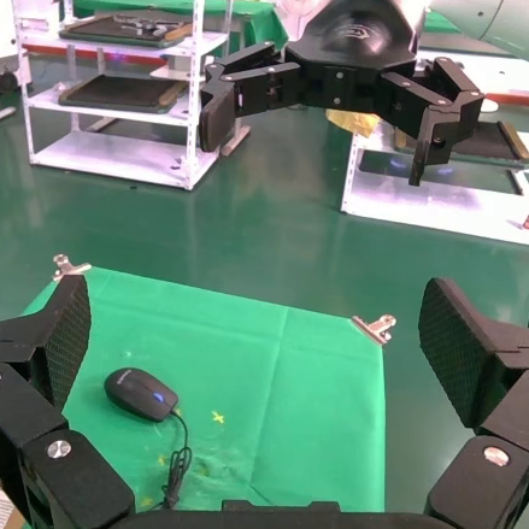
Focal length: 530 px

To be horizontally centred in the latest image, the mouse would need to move right.
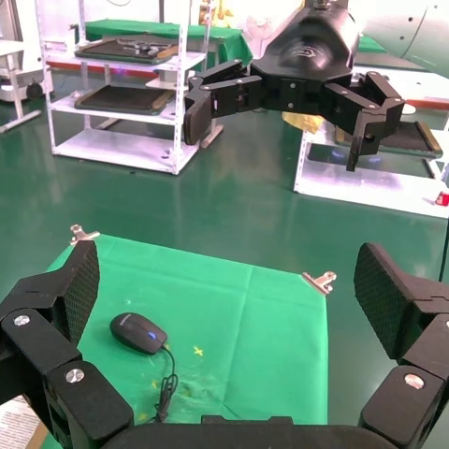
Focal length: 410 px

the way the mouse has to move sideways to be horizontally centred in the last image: right.
